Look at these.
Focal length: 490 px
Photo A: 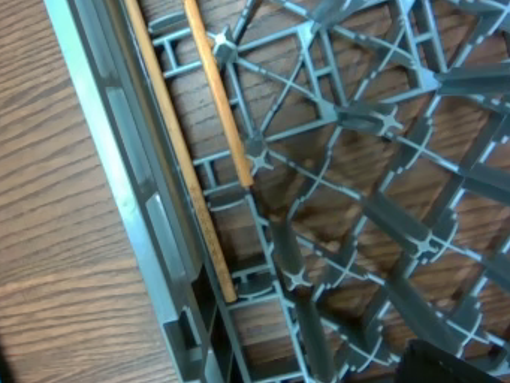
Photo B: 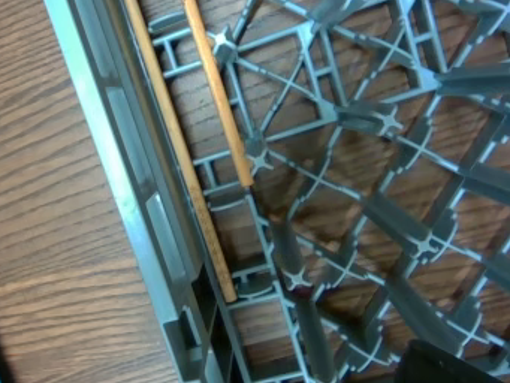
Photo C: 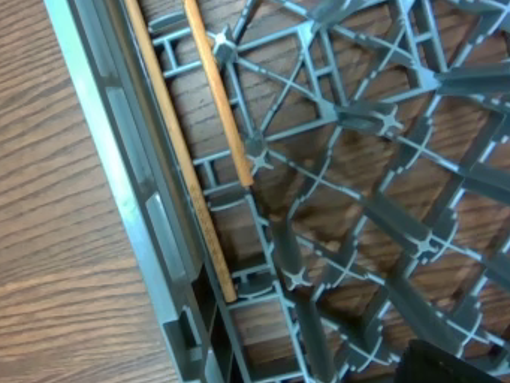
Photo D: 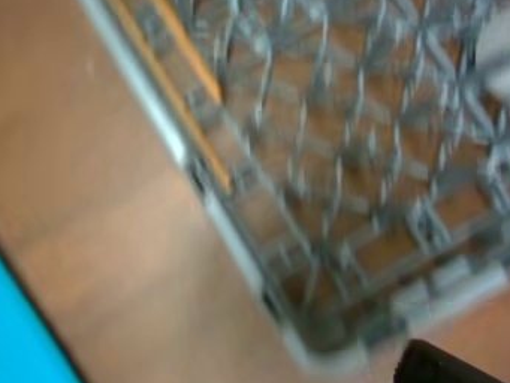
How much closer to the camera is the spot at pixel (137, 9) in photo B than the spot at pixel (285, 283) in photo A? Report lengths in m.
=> 0.041
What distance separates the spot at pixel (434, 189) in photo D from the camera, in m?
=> 0.416
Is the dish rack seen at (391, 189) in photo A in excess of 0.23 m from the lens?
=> Yep
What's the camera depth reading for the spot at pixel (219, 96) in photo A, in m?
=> 0.256
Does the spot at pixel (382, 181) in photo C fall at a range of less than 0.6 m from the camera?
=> Yep
